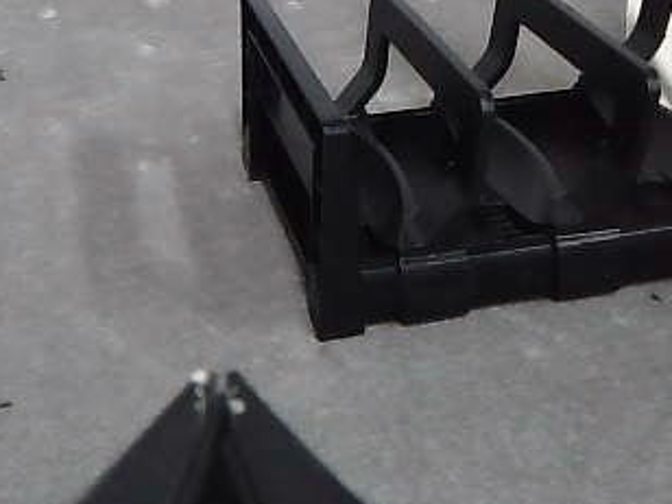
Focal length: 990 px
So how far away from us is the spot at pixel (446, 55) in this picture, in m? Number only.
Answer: 0.333
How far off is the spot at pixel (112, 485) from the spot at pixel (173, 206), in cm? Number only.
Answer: 30.5
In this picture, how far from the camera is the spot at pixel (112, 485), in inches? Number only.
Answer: 3.8
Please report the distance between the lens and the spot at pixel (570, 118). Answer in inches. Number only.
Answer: 16.7
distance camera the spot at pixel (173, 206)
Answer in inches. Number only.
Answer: 15.6
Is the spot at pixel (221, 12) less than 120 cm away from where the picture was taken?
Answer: yes
